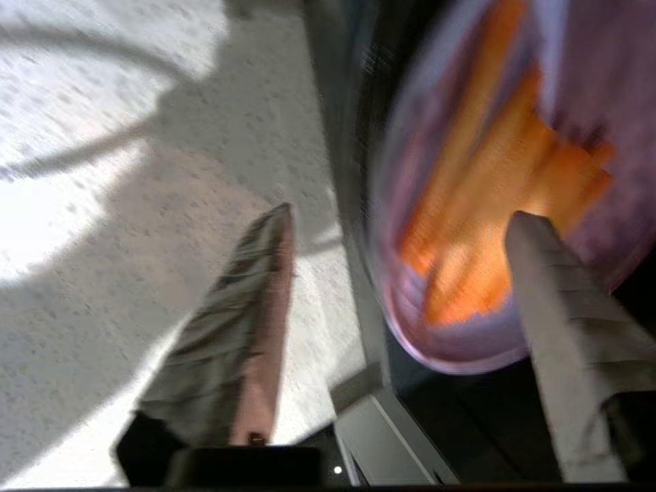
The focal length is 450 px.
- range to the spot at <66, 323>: 8.5 inches
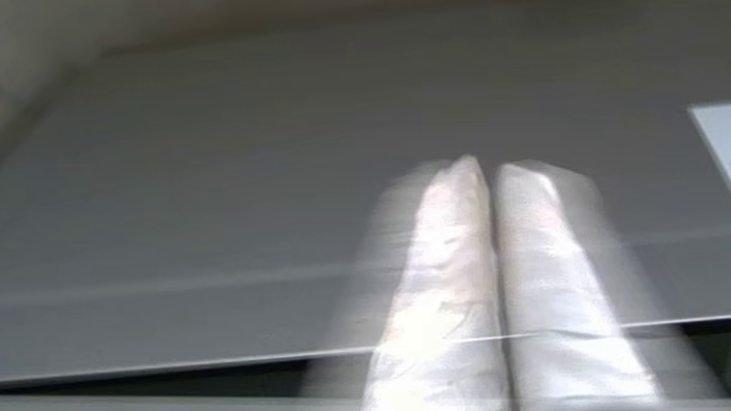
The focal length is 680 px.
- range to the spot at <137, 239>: 13.5 inches
